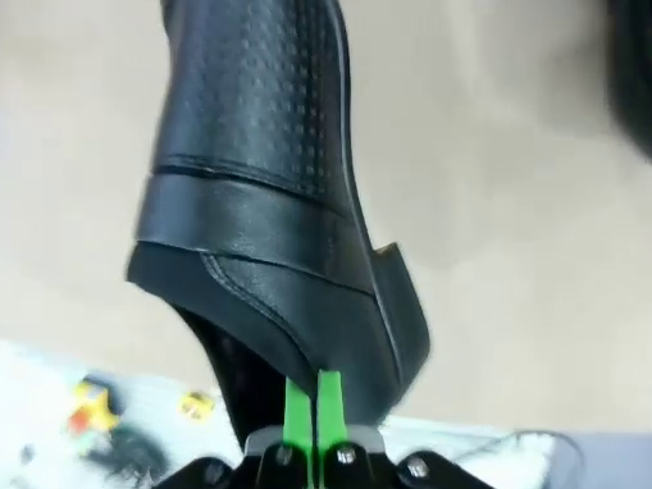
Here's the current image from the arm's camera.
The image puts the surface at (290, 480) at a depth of 0.090 m.
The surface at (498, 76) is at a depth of 0.270 m.
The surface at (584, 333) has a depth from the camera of 0.327 m.
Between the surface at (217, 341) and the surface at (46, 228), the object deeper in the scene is the surface at (46, 228).
